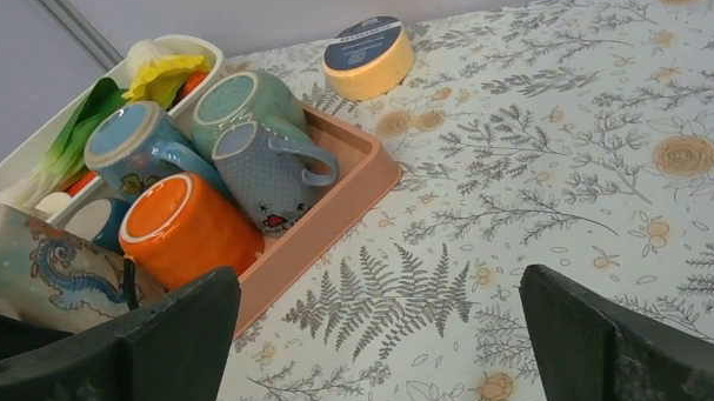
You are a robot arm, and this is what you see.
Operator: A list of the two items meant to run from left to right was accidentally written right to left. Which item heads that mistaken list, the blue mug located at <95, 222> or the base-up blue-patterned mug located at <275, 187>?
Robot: the base-up blue-patterned mug
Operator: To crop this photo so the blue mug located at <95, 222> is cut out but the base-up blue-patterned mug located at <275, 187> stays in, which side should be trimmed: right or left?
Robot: left
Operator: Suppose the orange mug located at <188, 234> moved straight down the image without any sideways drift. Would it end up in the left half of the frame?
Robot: yes
